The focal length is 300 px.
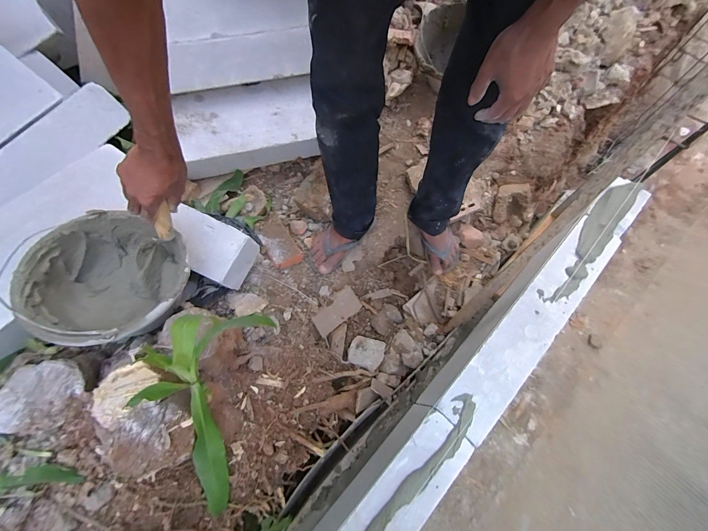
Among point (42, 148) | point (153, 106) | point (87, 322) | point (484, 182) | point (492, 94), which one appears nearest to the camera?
point (153, 106)

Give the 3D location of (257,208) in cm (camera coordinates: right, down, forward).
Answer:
(-27.0, -16.1, 83.6)

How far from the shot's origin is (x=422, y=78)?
1023mm

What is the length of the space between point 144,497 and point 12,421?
23.6 cm

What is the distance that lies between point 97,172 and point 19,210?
0.496ft

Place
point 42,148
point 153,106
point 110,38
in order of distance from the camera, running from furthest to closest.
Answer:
point 42,148 → point 153,106 → point 110,38

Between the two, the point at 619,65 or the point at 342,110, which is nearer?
the point at 342,110

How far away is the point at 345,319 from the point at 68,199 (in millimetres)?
668

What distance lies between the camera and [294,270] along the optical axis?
82.3 centimetres

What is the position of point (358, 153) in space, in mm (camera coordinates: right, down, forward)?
(9, -221, 593)

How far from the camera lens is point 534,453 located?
1.310m

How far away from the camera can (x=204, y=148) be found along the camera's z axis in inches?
30.20

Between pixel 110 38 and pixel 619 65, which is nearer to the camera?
pixel 110 38

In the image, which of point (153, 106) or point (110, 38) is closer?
point (110, 38)

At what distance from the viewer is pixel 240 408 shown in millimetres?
603

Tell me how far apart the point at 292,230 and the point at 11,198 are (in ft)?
1.857

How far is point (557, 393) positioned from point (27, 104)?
200.9cm

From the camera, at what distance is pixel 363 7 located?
15.28 inches

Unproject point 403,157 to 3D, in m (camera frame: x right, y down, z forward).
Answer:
(0.162, -0.359, 0.989)

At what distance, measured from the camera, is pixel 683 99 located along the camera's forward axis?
41.2cm

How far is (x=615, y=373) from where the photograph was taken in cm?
143.4

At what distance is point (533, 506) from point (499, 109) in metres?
1.527

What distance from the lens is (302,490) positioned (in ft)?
2.588
